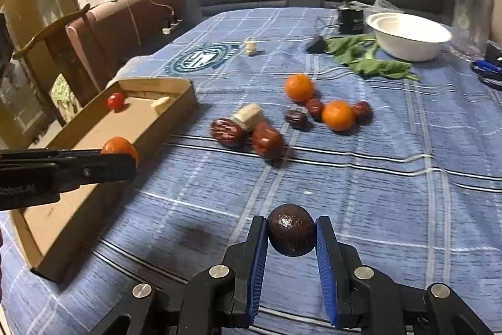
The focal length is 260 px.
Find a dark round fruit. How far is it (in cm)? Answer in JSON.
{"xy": [291, 235], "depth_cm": 11.0}
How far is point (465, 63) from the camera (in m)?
0.355
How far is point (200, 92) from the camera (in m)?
0.352
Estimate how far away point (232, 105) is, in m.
0.317
